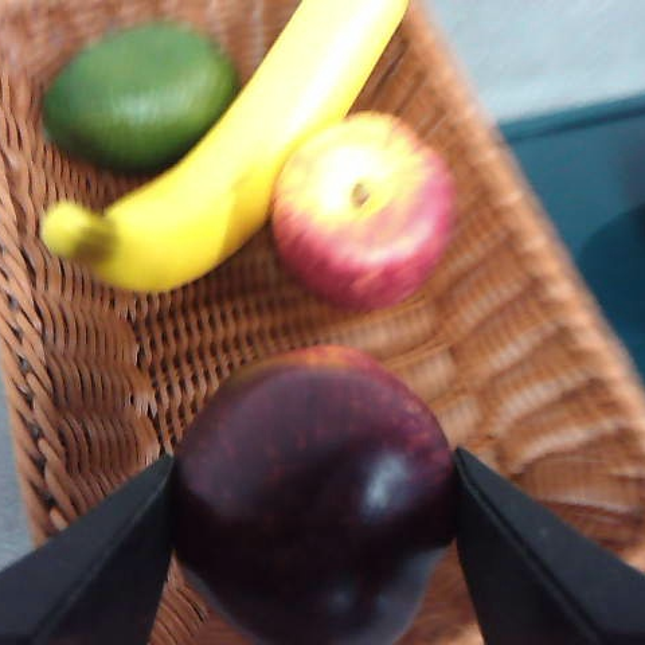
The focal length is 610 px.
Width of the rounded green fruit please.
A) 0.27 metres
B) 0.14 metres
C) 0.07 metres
C)

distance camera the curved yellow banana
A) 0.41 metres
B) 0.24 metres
B)

